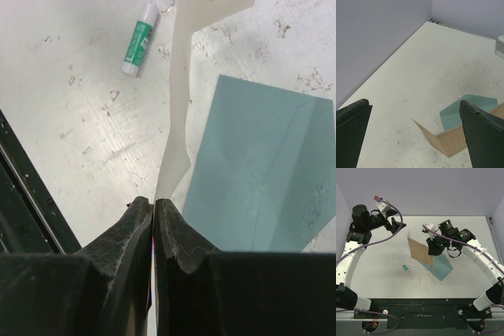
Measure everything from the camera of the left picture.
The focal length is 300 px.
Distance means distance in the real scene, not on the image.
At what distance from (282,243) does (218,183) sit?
0.104 metres

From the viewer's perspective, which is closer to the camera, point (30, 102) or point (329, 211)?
point (329, 211)

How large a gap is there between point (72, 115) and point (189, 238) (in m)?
0.336

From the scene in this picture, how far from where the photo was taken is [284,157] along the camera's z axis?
354 millimetres

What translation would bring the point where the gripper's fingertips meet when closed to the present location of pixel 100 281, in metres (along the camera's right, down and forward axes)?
(-0.002, -0.001, -0.104)

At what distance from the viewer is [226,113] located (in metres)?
0.358

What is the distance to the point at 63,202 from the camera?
0.403 m

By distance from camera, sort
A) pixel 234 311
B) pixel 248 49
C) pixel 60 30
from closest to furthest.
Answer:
pixel 234 311
pixel 248 49
pixel 60 30

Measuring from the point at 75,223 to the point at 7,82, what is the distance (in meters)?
0.209

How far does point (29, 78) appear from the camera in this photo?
392 mm

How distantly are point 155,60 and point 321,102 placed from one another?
0.639 ft

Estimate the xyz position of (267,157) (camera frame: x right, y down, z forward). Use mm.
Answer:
(116, -13, 357)

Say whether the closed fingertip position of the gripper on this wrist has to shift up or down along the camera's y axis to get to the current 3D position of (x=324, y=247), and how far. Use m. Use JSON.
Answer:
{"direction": "down", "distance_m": 0.075}

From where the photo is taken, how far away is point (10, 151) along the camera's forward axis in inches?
16.10

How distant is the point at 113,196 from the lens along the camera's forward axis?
0.392 meters

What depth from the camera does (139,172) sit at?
1.258ft

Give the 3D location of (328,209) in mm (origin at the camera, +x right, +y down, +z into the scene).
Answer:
(184, 48, 354)

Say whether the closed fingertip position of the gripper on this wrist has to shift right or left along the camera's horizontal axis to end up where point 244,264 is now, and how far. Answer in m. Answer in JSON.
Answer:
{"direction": "right", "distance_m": 0.016}

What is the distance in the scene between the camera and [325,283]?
32mm

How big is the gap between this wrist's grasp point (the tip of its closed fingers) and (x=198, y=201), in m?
0.232

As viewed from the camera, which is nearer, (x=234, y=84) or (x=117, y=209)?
(x=234, y=84)

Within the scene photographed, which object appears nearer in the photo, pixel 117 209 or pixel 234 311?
pixel 234 311

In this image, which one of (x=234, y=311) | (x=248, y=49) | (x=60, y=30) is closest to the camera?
(x=234, y=311)

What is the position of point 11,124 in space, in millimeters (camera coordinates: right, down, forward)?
(-212, -59, 403)

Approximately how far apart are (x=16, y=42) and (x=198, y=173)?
29.2cm

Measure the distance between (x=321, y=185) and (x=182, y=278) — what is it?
0.355 meters

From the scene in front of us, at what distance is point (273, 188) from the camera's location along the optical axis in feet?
1.182
